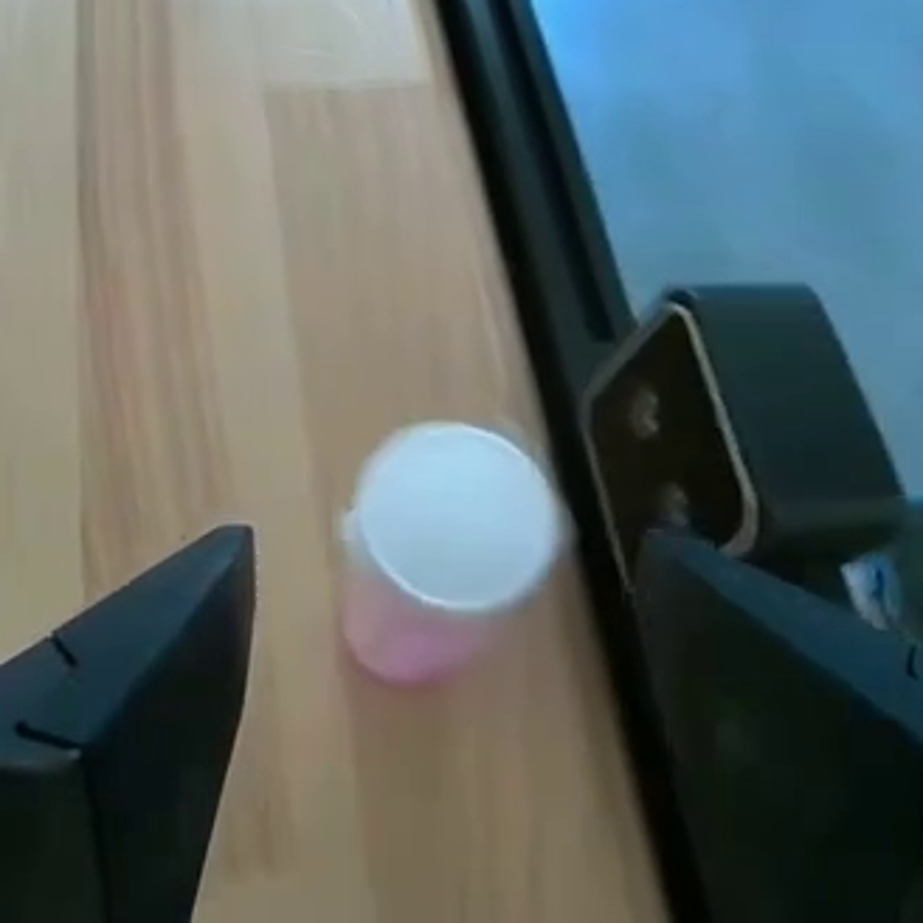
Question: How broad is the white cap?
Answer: Approx. 2.8 cm.

